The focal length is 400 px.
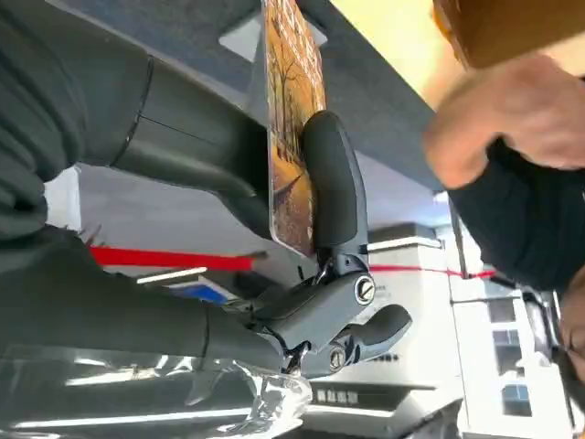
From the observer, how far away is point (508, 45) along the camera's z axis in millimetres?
236

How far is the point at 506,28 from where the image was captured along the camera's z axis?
238 millimetres

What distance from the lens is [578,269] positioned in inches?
27.30

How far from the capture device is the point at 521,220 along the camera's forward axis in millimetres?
670

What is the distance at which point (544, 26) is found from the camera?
223mm

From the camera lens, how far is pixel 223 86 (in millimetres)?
2048

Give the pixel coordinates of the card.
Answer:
(290, 128)

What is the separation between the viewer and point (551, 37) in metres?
0.219

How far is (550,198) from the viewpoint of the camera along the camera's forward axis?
0.690 meters
